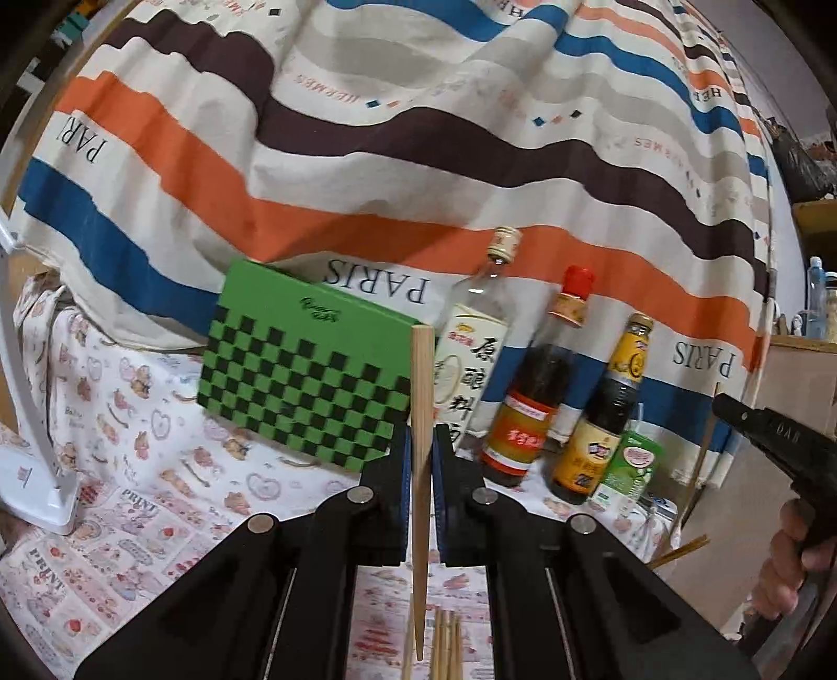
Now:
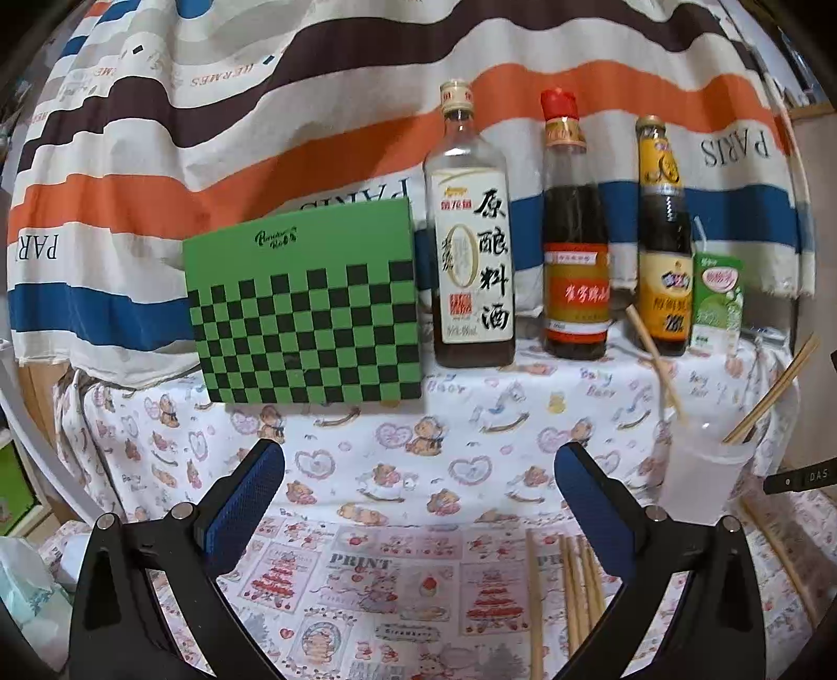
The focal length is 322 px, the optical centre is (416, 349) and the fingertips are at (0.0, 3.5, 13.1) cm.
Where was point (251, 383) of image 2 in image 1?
[242, 408]
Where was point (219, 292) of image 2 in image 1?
[248, 324]
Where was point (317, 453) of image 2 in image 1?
[269, 480]
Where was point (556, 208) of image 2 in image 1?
[534, 361]
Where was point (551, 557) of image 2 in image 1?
[426, 620]
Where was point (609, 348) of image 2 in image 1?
[525, 480]
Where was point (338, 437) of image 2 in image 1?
[293, 475]
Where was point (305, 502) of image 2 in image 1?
[238, 511]
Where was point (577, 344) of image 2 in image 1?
[500, 471]
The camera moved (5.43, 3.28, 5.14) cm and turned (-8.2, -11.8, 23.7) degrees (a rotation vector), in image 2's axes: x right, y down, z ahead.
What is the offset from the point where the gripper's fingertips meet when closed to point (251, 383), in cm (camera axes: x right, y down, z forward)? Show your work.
In image 1: (242, 408)
Lens distortion: significant, but it mostly cancels in the depth
With the camera's turn undone = (242, 408) rotated by (8.2, 11.8, -23.7) degrees = (347, 405)
Parallax in x = 347 - 251 = 96 px
Pixels from centre = 347 - 416 = -69 px
Depth = (focal length * move right - pixels from centre * move ahead) / parallax = (322 * 5.43 - (-69) * 5.14) / 96 = (1748.46 - (-354.66)) / 96 = 2103.12 / 96 = 21.9 cm
Right of the camera ~ -12.5 cm
Down from the camera ~ 2.5 cm
From the fingertips = (right, down, depth) - fingertips = (-12.5, 2.5, 21.9) - (0.0, 3.5, 13.1) = (-12.5, -1.0, 8.8) cm
Between the fingers? no
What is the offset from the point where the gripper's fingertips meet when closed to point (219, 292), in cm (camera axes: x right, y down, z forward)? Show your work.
In image 1: (248, 324)
Lens distortion: too large to triangulate
Depth ~ 19.7 cm
Right of the camera ~ -14.2 cm
Down from the camera ~ -4.1 cm
From the fingertips = (right, down, depth) - fingertips = (-14.2, -4.1, 19.7) - (0.0, 3.5, 13.1) = (-14.2, -7.6, 6.6) cm
Between the fingers? no
